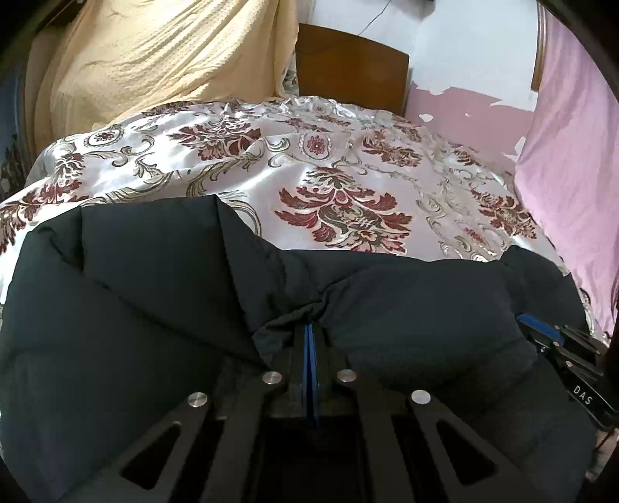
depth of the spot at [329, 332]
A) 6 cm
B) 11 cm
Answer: B) 11 cm
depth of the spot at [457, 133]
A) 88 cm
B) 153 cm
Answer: A) 88 cm
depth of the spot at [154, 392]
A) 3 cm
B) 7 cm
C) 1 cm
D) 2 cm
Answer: B) 7 cm
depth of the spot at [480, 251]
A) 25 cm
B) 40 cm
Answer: A) 25 cm
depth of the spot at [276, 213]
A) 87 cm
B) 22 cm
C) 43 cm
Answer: B) 22 cm
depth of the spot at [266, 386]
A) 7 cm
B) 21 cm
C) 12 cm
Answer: A) 7 cm
